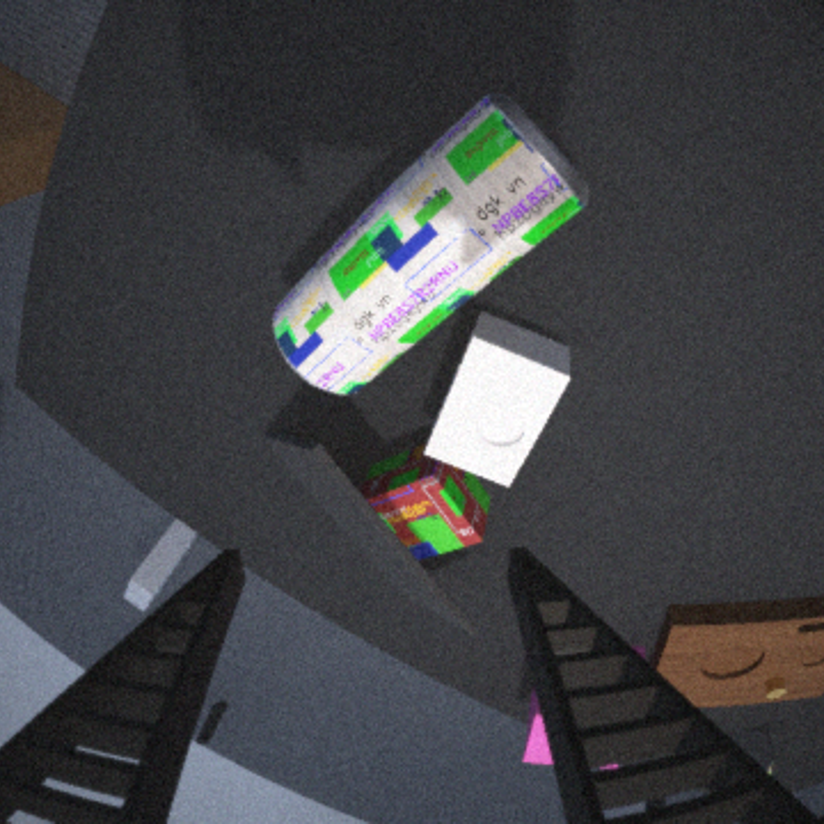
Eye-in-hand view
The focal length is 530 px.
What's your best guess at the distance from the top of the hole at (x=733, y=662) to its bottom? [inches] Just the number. 0.2
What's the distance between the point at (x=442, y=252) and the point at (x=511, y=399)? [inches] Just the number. 3.0
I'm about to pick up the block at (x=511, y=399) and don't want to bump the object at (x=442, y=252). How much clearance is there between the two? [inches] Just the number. 0.5
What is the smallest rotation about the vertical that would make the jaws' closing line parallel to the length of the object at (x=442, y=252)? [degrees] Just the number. 45
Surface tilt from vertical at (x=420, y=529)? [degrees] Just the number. 90
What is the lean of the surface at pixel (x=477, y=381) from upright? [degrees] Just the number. 90
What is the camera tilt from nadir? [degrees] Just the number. 35
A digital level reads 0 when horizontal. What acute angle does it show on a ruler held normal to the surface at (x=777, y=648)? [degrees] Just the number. 89
